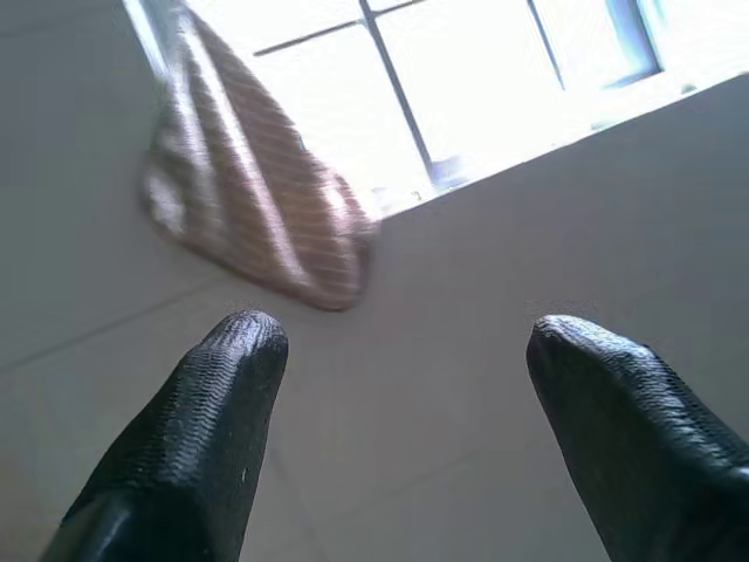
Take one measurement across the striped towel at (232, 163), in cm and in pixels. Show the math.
Physical span ≈ 17.1 cm
Endpoints: (160, 227), (287, 116)
Span in the image = √((287 - 160)² + (227 - 116)²) = 169 px
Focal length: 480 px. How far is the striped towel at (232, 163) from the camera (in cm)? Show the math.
Distance from the camera = focal length × physical span / span in the image = 480 × 17.1 / 169 = 48.6 cm
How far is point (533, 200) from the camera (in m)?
0.515
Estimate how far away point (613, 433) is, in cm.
7.1
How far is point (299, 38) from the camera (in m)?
0.540
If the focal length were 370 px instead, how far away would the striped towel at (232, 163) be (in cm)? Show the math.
Distance from the camera = focal length × physical span / span in the image = 370 × 17.1 / 169 = 37.4 cm
